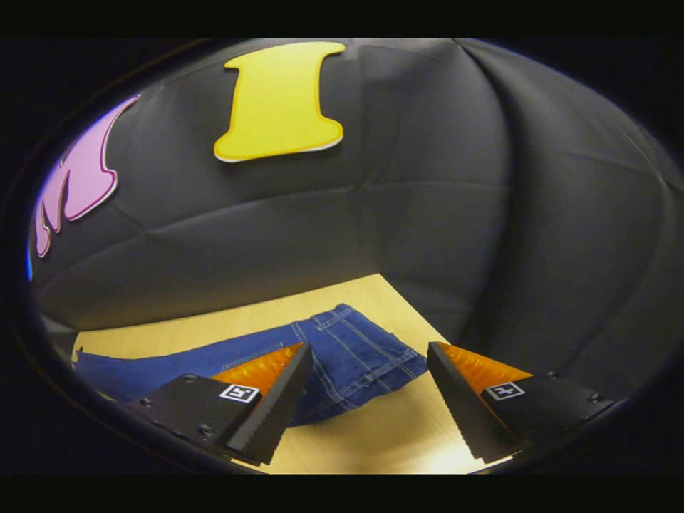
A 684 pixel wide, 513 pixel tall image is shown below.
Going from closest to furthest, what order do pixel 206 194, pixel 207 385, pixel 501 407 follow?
pixel 501 407 < pixel 207 385 < pixel 206 194

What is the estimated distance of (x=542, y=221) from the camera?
273 millimetres

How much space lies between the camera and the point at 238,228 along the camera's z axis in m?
0.267

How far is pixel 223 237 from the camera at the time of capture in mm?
267

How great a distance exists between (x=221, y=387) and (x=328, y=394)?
0.182m

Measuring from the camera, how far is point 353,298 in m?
0.385

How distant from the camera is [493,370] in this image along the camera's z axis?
7.5 cm

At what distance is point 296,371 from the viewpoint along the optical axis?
10.8 centimetres

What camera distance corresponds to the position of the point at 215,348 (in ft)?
0.890

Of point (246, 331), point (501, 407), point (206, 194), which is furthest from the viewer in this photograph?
point (246, 331)

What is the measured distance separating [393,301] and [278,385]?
0.315 metres

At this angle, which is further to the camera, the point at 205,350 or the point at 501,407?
the point at 205,350

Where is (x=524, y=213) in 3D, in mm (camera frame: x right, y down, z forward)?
(362, -113, 305)

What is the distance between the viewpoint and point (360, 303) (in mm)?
372

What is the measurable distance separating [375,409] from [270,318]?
0.244 m

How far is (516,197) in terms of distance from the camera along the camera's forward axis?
304 millimetres

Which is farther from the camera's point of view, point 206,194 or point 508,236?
point 508,236

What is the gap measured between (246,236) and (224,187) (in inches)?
3.52

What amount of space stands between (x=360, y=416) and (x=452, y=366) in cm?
16.1

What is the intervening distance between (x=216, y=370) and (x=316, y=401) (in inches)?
6.55

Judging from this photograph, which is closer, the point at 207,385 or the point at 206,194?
the point at 207,385

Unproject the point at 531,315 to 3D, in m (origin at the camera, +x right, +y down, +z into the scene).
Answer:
(0.419, 0.141, 0.312)

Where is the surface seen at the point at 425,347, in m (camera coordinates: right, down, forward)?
(0.120, 0.151, 0.274)
